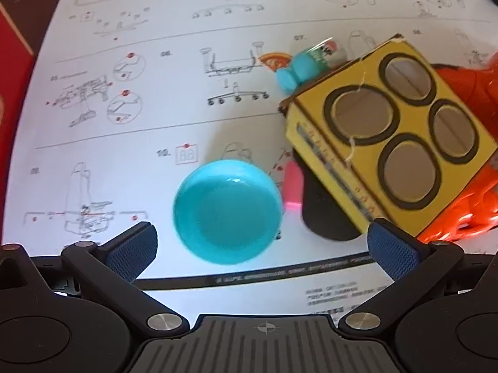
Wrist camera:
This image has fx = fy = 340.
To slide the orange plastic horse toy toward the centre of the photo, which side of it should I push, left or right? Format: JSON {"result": "right"}
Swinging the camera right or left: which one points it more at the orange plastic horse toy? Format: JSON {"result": "right"}
